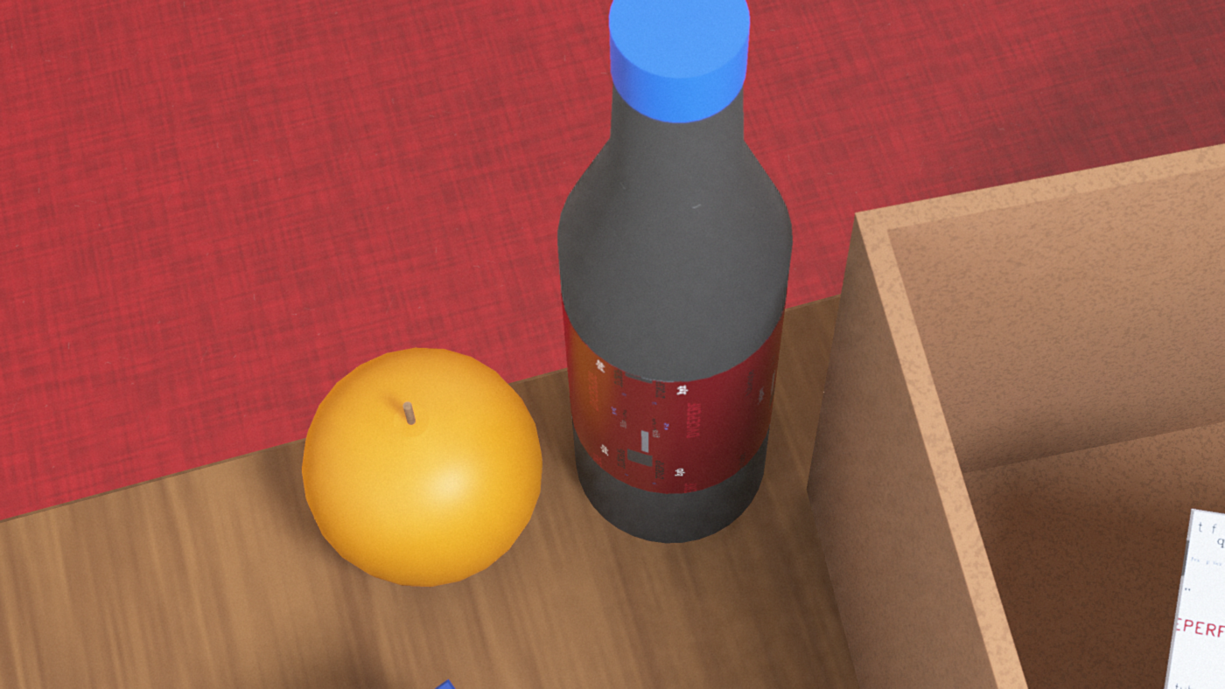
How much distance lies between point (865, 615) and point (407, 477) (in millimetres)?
135

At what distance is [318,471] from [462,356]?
0.055 metres

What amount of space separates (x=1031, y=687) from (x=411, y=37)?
125.1 centimetres

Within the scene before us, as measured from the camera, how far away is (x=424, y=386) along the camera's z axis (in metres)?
0.579

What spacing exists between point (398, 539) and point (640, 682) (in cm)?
8.9

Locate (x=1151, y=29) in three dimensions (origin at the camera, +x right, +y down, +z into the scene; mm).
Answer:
(466, -272, 1747)

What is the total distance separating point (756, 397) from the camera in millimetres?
554

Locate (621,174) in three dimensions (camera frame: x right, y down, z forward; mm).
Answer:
(2, -40, 471)

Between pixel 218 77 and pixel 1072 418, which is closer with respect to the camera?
pixel 1072 418

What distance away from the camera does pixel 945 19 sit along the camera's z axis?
175.5 cm

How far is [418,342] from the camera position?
1.623 m

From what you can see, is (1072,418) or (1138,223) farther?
(1072,418)

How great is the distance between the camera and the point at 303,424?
5.222 ft

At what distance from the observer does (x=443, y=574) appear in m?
0.585

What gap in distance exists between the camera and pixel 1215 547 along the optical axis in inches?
19.25

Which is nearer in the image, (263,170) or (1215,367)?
(1215,367)

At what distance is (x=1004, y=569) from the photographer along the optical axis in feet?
2.020
